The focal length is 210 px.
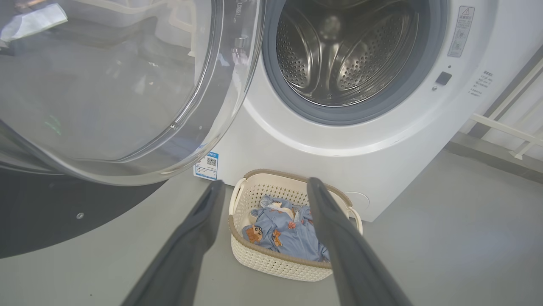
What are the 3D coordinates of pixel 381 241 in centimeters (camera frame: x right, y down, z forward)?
(33.2, 27.4, 61.6)

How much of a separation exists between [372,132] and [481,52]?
0.752ft

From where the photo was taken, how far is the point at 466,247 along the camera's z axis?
665mm

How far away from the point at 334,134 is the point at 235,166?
275 mm

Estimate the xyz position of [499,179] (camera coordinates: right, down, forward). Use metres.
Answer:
(1.244, 0.164, 1.079)

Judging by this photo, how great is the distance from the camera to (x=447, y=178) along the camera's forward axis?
962 millimetres

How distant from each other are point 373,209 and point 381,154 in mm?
202

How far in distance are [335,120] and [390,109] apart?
0.11 meters

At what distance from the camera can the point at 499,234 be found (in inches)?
29.37

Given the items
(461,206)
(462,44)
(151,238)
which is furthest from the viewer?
(461,206)

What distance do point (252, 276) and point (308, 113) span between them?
38.7 centimetres

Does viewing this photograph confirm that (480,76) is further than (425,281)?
No

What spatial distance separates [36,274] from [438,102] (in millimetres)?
862

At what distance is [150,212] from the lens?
1.744 feet

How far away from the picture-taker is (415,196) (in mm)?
812

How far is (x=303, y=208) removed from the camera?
1.829ft

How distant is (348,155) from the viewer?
506 mm

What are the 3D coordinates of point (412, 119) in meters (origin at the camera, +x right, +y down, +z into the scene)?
(0.308, -0.062, 0.444)

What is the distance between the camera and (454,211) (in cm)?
79.1

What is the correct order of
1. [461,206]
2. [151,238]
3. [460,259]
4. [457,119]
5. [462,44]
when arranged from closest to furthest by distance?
[462,44] → [457,119] → [151,238] → [460,259] → [461,206]

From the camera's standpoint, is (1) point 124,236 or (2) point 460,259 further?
(2) point 460,259

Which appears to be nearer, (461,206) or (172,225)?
(172,225)

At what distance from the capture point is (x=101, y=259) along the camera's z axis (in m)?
0.43
